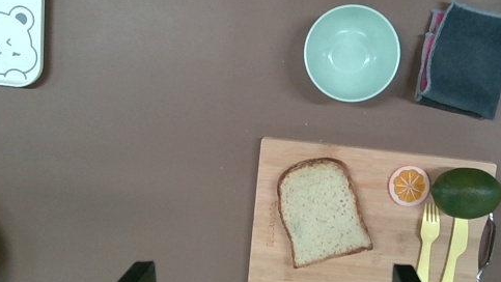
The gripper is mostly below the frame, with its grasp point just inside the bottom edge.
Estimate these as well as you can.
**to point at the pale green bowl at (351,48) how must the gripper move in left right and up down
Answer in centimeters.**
Right 7.8 cm; up 12.3 cm

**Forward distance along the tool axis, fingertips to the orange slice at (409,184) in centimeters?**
Roughly 39.1 cm

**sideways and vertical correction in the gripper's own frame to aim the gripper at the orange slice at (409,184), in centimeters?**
Right 16.1 cm; down 6.4 cm

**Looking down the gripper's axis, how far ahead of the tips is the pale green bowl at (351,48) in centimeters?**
Roughly 40.0 cm

